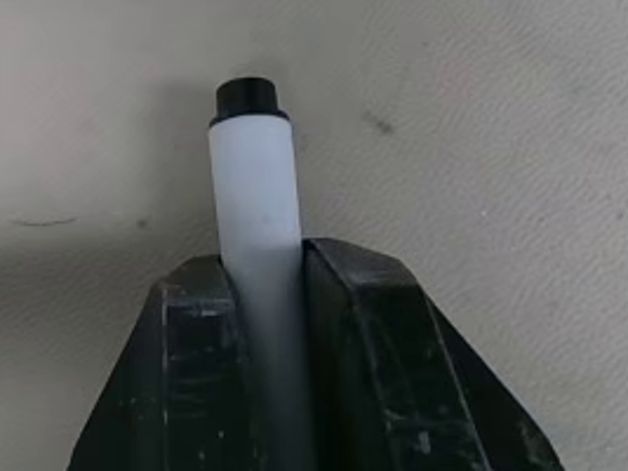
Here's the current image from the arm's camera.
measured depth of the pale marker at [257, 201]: 9.7cm.
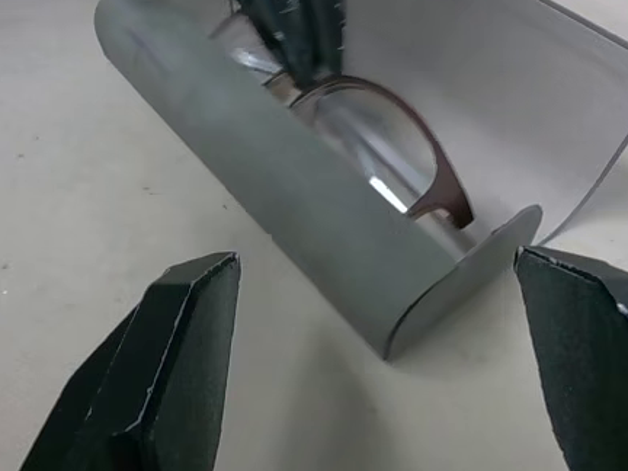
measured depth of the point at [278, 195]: 14.6cm.
